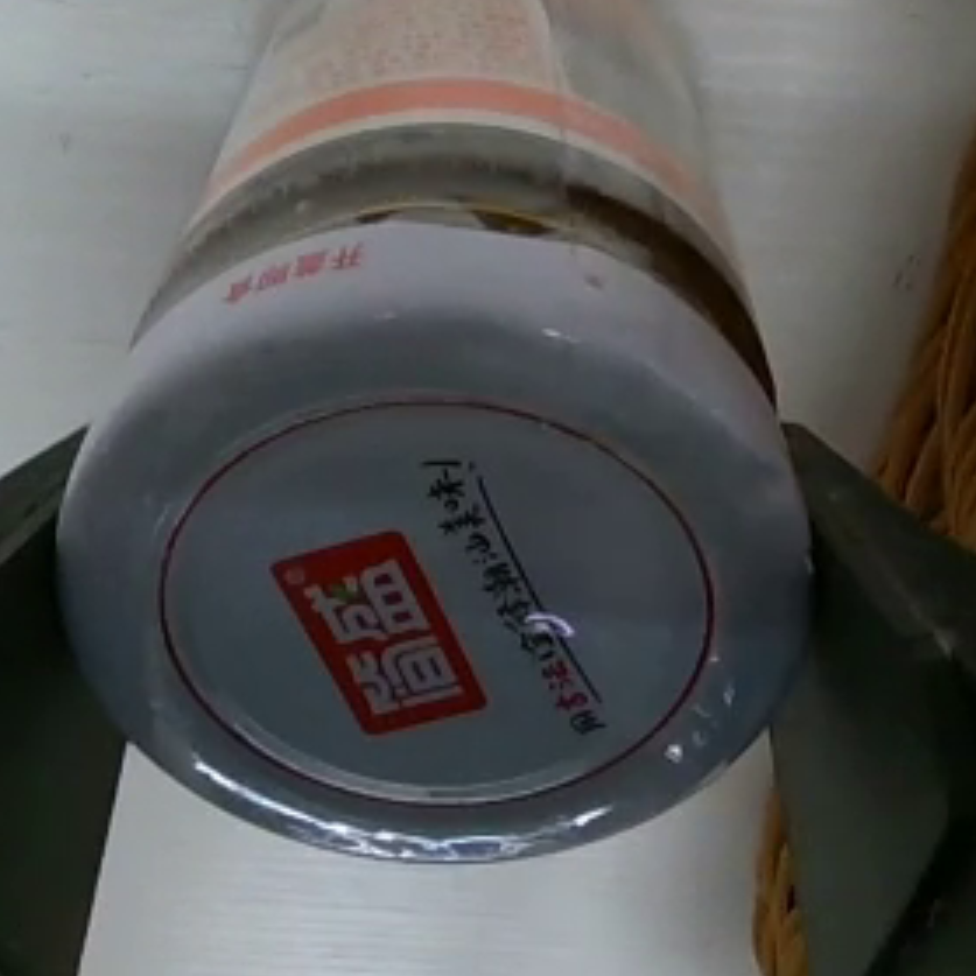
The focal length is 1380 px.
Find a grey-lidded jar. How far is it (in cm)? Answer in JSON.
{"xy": [439, 529], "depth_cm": 10.6}
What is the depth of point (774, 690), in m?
0.115
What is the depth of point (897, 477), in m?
0.208
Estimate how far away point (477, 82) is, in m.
0.128
